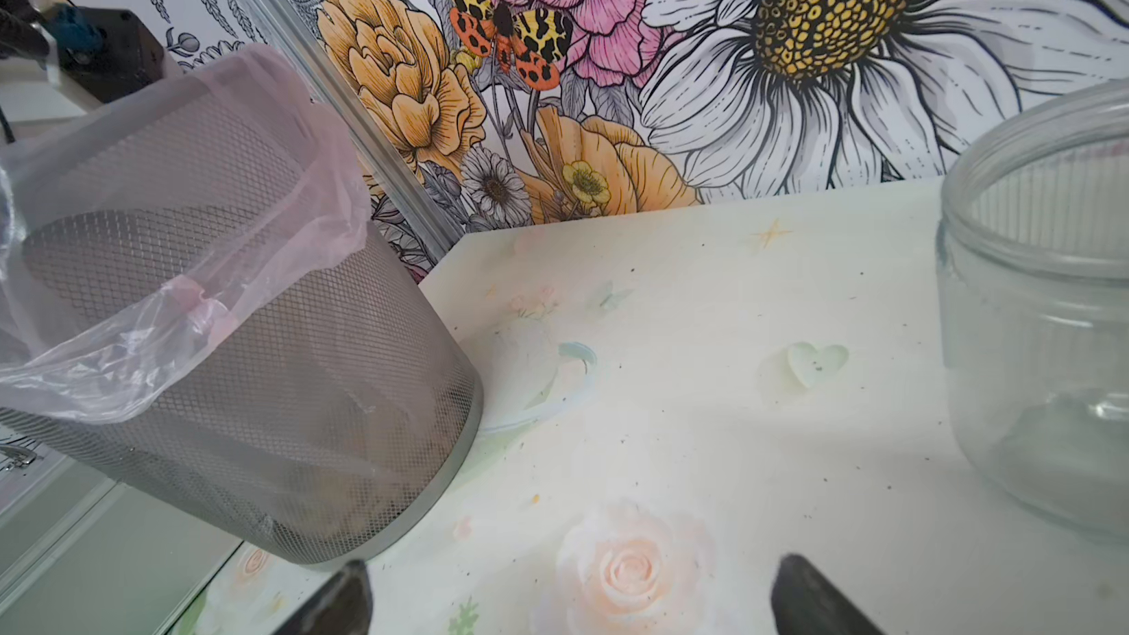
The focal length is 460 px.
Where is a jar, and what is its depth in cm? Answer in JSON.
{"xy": [1112, 372], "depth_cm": 11.4}
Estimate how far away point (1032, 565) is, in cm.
17.4
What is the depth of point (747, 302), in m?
0.342
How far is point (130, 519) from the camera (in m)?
0.393
